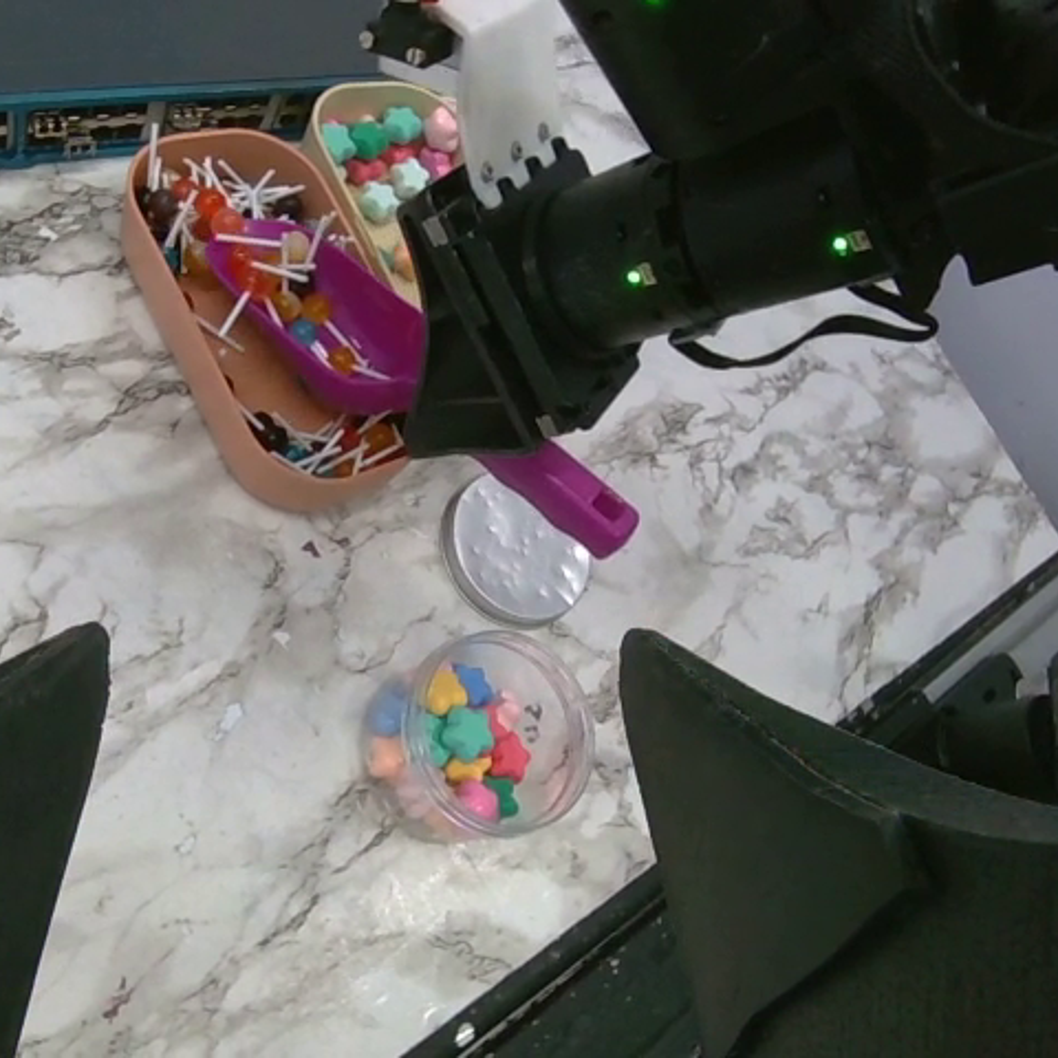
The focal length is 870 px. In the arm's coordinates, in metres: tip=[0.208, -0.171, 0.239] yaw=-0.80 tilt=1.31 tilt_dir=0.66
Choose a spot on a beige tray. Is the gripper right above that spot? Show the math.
Beige tray: pixel (265, 384)
Going straight down, the gripper lands at: (158, 803)
Offset right in the picture ≈ 0.027 m
Offset up in the picture ≈ 0.197 m
Picture right, in the arm's axes = (cos(yaw), sin(yaw)) = (cos(-0.80), sin(-0.80)) = (0.697, -0.717)
Picture up, in the arm's axes = (-sin(yaw), cos(yaw)) = (0.717, 0.697)
Move = offset right × picture right + offset up × picture up = 0.027 × (0.697, -0.717) + 0.197 × (0.717, 0.697) = (0.160, 0.118) m
Goal = tip + move = (0.208, -0.171) + (0.160, 0.118) = (0.368, -0.053) m
Distance to move = √(0.160² + 0.118²) = 0.199 m
Lined up (within 0.02 m)? 0.199 ≥ 0.02, so no
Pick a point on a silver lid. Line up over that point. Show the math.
Silver lid: pixel (514, 563)
Going straight down, the gripper lands at: (158, 803)
Offset right in the picture ≈ 0.162 m
Offset up in the picture ≈ 0.125 m
Picture right, in the arm's axes = (cos(yaw), sin(yaw)) = (cos(-0.80), sin(-0.80)) = (0.697, -0.717)
Picture up, in the arm's axes = (-sin(yaw), cos(yaw)) = (0.717, 0.697)
Move = offset right × picture right + offset up × picture up = 0.162 × (0.697, -0.717) + 0.125 × (0.717, 0.697) = (0.203, -0.029) m
Goal = tip + move = (0.208, -0.171) + (0.203, -0.029) = (0.411, -0.200) m
Distance to move = √(0.203² + (-0.029)²) = 0.205 m
Lined up before moving (within 0.02 m)? 0.205 ≥ 0.02, so no
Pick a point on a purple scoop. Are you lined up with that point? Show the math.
Purple scoop: pixel (373, 314)
Going straight down, the gripper lands at: (158, 803)
Offset right in the picture ≈ 0.065 m
Offset up in the picture ≈ 0.217 m
Picture right, in the arm's axes = (cos(yaw), sin(yaw)) = (cos(-0.80), sin(-0.80)) = (0.697, -0.717)
Picture up, in the arm's axes = (-sin(yaw), cos(yaw)) = (0.717, 0.697)
Move = offset right × picture right + offset up × picture up = 0.065 × (0.697, -0.717) + 0.217 × (0.717, 0.697) = (0.201, 0.105) m
Goal = tip + move = (0.208, -0.171) + (0.201, 0.105) = (0.409, -0.066) m
Distance to move = √(0.201² + 0.105²) = 0.227 m
Lined up (within 0.02 m)? 0.227 ≥ 0.02, so no
